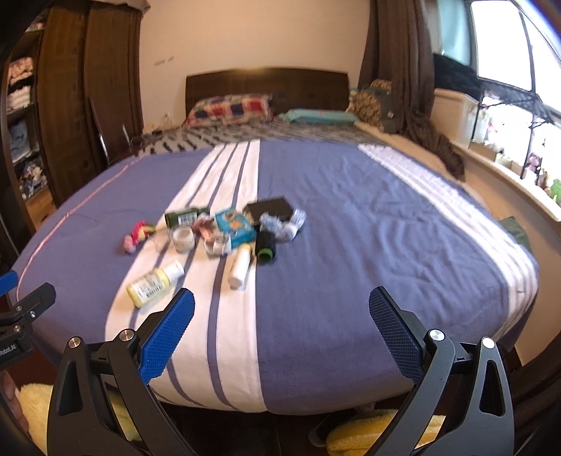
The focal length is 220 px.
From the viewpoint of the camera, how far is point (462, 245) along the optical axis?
0.31 m

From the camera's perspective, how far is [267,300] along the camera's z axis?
23.5cm

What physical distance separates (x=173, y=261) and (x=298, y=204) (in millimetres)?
255

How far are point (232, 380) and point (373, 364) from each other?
150 mm

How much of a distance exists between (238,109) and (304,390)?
162.5 cm

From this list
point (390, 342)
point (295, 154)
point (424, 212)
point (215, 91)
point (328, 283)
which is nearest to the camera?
point (390, 342)

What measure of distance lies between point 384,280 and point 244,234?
20.6cm

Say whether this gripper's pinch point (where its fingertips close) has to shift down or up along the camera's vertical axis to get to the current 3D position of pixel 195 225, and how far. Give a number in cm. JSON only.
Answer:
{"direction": "up", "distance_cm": 4.7}

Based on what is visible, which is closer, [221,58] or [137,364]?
[137,364]

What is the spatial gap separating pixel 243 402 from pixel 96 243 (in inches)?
15.58

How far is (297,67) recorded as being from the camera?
1532 millimetres

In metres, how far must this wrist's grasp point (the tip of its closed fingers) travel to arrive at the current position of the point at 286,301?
0.11

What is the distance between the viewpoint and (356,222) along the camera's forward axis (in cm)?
36.3

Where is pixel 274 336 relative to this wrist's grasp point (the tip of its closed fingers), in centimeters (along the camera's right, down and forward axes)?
(-0.7, 7.1, 7.4)

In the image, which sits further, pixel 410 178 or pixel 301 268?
pixel 410 178

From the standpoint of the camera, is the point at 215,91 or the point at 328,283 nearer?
the point at 328,283

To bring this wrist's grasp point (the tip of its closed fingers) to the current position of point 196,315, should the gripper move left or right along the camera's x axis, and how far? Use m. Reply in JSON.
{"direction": "left", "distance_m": 0.095}

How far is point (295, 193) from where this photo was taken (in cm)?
46.3

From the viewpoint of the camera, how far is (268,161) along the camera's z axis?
0.65 m

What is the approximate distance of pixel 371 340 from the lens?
197 millimetres

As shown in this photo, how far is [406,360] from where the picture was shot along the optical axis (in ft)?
0.21

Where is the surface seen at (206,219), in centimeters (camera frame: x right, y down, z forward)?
(-12.5, -2.1, 35.2)

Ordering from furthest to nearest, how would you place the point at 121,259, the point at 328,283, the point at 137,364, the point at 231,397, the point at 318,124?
the point at 318,124, the point at 121,259, the point at 328,283, the point at 231,397, the point at 137,364

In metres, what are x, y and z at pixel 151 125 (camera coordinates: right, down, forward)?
(-1.292, -1.065, 1.716)

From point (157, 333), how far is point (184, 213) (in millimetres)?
307

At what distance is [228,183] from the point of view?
1.708 ft

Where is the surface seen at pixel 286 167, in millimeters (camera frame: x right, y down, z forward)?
(20, -181, 600)
